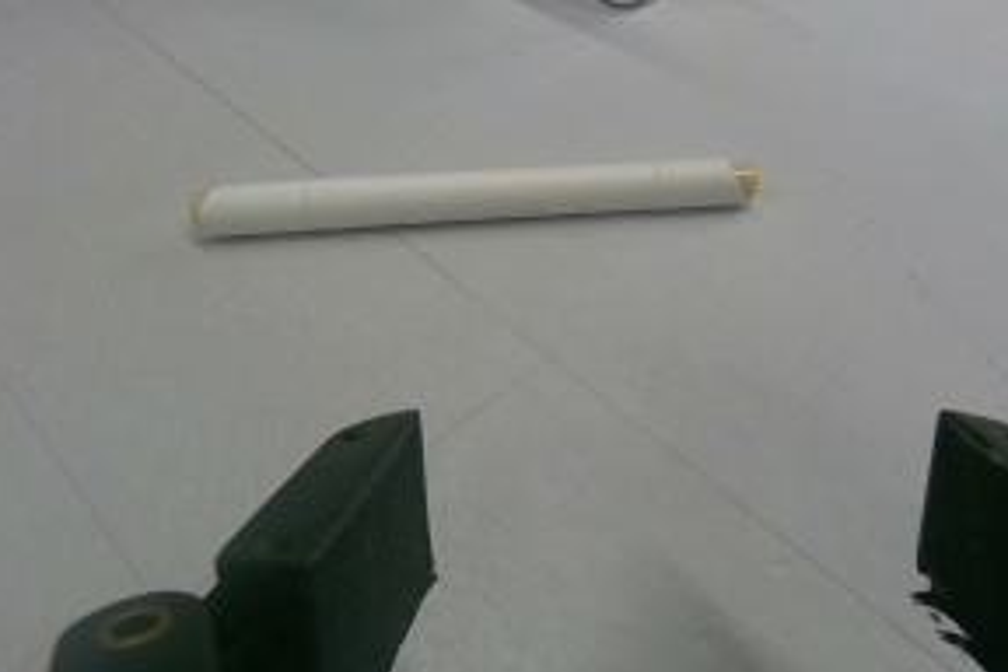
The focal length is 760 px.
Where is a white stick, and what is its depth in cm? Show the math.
Pixel: (470, 197)
Endpoints: (194, 213), (756, 179)
Size in the image = √((756 − 194)² + (213 − 179)²) = 563 px
Real size ≈ 14.7 cm
Depth = focal length × real size / size in the image = 760 × 14.7 / 563 = 19.8 cm
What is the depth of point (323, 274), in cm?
19.2
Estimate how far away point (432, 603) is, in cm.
14.1
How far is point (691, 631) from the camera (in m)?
0.139
